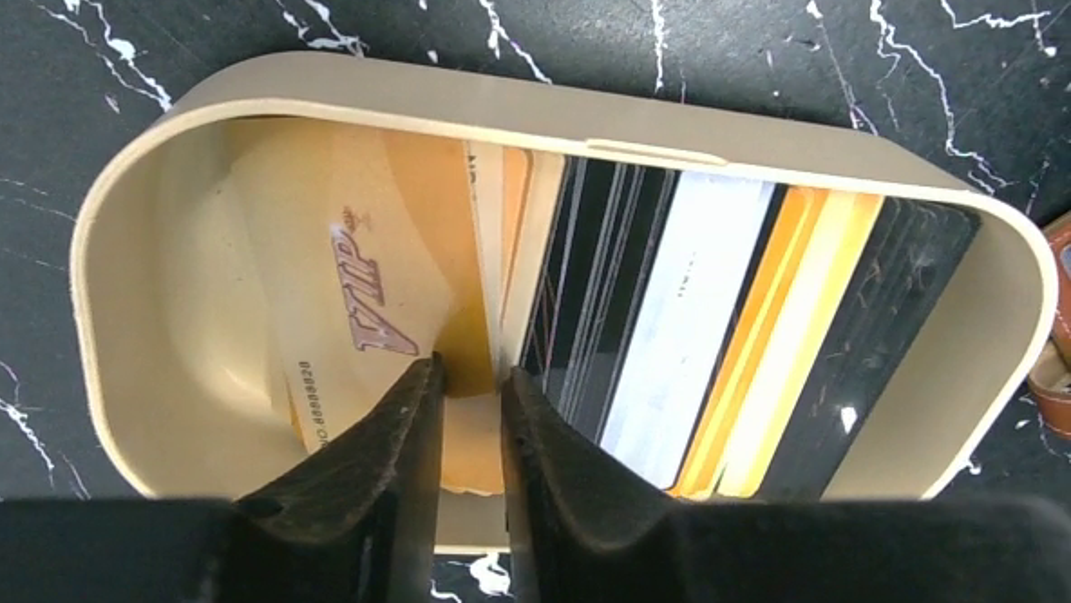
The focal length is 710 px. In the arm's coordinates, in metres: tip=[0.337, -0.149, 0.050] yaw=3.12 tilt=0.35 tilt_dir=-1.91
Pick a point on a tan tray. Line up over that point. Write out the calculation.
Tan tray: pixel (185, 379)
Where the gripper would land: (468, 367)
Offset right in the picture ≈ -0.064 m
Offset up in the picture ≈ -0.008 m
Picture right, in the arm's axes = (cos(yaw), sin(yaw)) = (cos(3.12), sin(3.12)) = (-1.000, 0.022)
Picture up, in the arm's axes = (-sin(yaw), cos(yaw)) = (-0.022, -1.000)
Move = offset right × picture right + offset up × picture up = -0.064 × (-1.000, 0.022) + (-0.008) × (-0.022, -1.000) = (0.064, 0.007) m
New position = tip + move = (0.337, -0.149) + (0.064, 0.007) = (0.401, -0.142) m
Distance to move = √(0.064² + 0.007²) = 0.064 m
Lined up before the move (within 0.02 m)? 0.064 ≥ 0.02, so no
